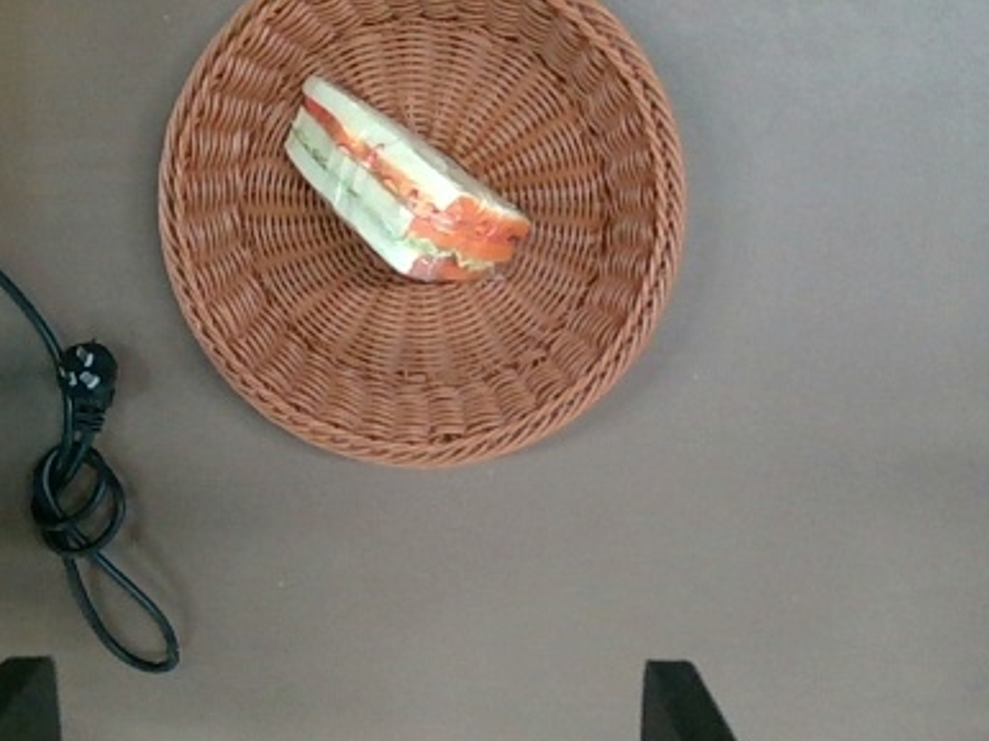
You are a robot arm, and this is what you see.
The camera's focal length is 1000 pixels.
Query: Per the end effector's camera, does it need to go up or down to point at the sandwich at pixel 398,185?
Result: Up
Query: how much further does the gripper need to advance to be level with the sandwich at pixel 398,185
Roughly is fine.
Result: 35 cm
